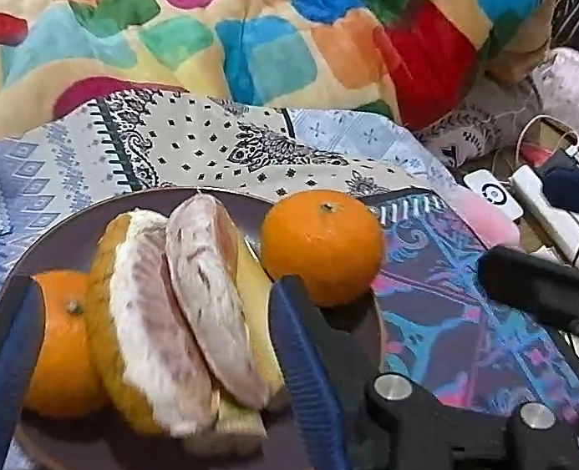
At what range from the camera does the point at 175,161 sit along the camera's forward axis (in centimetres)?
42.0

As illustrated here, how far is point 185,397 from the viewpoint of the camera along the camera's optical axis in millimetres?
178

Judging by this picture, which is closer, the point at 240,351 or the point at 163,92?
the point at 240,351

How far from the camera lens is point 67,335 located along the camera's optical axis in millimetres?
185

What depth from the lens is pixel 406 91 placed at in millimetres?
610

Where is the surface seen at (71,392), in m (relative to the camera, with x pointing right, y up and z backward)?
(-0.082, -0.065, -0.184)

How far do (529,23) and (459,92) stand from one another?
0.563ft

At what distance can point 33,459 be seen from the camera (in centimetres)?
19.8

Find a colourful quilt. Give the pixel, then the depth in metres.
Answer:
(158, 20), 0.567 metres

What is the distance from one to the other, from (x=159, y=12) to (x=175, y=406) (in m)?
0.551

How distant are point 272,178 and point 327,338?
0.279 metres

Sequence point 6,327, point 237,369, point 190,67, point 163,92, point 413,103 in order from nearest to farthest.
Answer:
point 6,327 < point 237,369 < point 163,92 < point 190,67 < point 413,103

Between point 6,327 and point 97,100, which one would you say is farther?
point 97,100

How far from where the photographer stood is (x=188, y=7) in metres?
0.603

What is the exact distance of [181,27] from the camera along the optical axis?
21.78 inches

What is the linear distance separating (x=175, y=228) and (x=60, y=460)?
112 millimetres

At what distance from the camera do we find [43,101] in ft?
1.317

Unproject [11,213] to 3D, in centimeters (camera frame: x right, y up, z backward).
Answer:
(-22.9, 1.4, -38.3)
